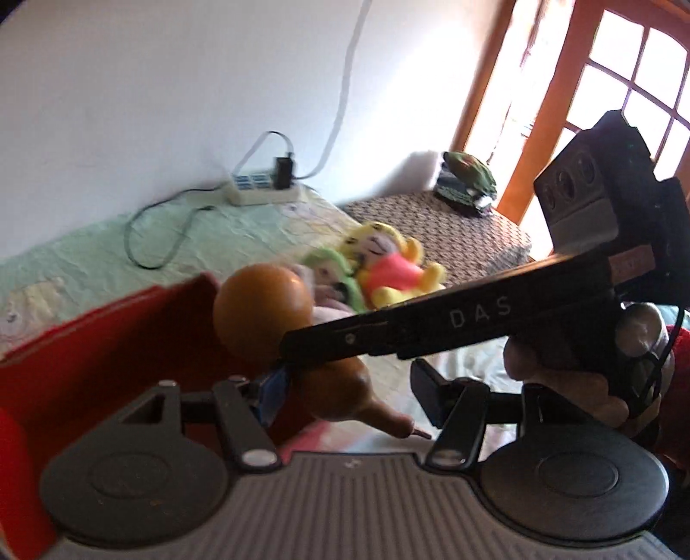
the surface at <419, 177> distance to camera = 136 centimetres
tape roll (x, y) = Not found
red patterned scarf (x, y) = Not in view
